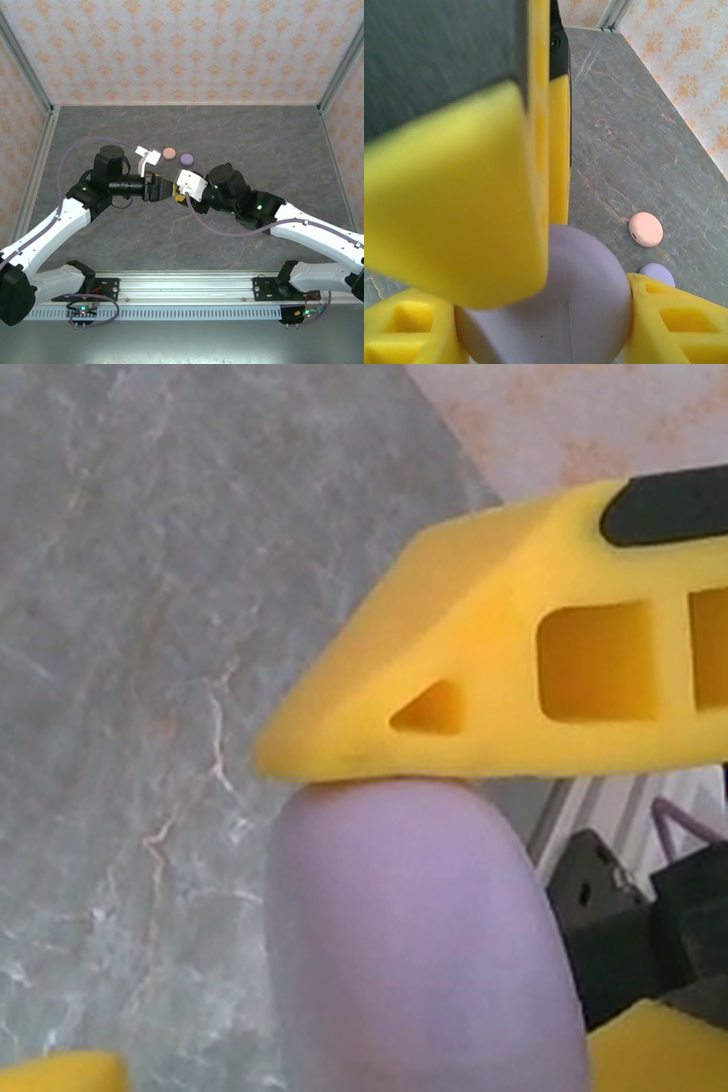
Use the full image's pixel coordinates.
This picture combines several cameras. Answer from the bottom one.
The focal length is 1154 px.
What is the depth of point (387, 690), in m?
0.098
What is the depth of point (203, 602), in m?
0.466
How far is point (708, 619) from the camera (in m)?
0.106
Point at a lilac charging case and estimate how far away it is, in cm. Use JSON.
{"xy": [419, 1061], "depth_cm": 8.2}
